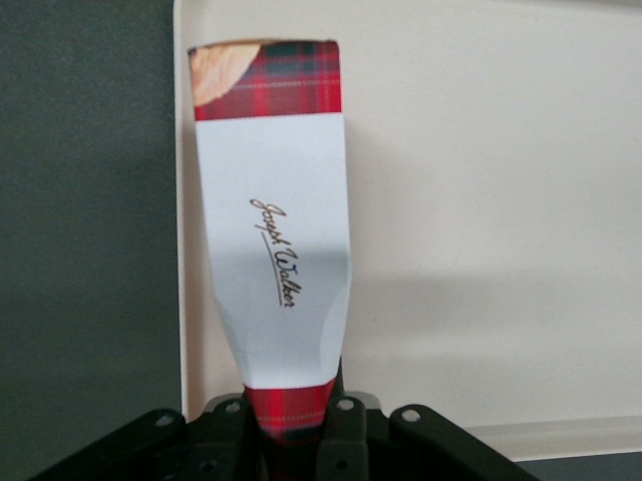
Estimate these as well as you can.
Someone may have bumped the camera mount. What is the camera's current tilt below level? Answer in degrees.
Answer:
78
